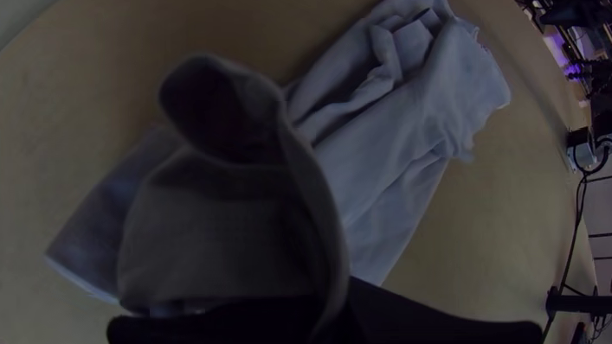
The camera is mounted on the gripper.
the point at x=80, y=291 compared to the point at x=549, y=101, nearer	The point at x=80, y=291.
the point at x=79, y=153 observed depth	17.6 cm.
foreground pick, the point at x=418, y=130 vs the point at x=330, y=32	The point at x=418, y=130.
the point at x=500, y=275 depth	29.2 cm.
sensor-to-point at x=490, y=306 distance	27.6 cm.
